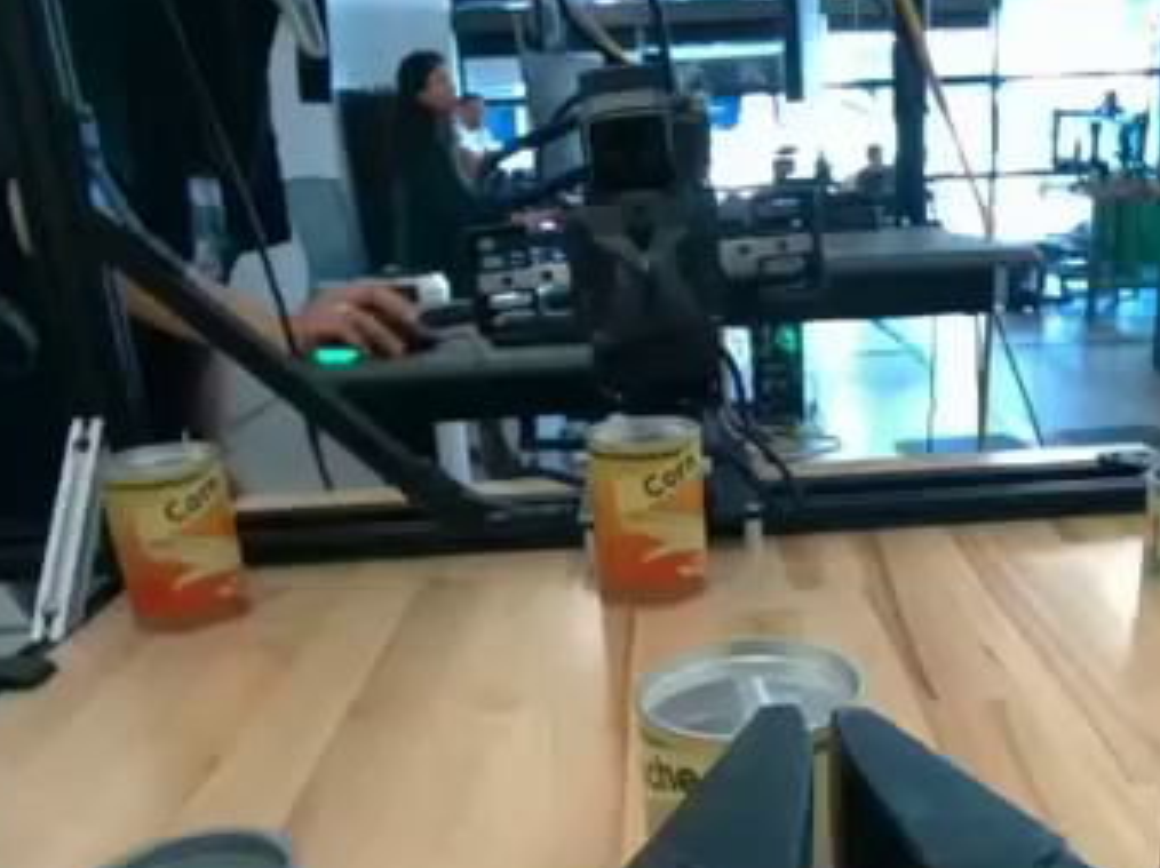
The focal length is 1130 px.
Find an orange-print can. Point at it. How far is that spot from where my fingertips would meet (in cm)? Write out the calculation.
Where the fingertips would meet: pixel (833, 747), depth ≈ 10.9 cm
Orange-print can: pixel (169, 512), depth ≈ 61.9 cm
Ahead = object depth - fingertip depth = 61.9 - 10.9 = 51.0 cm
Right of the fingertips ≈ -31.7 cm
Down from the fingertips ≈ -4.2 cm
Total distance = √(ahead² + right² + down²) = √(51.0² + (-31.7)² + (-4.2)²) = 60.2 cm
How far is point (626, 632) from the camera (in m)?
0.617
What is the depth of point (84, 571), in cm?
67.3
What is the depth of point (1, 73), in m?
0.656
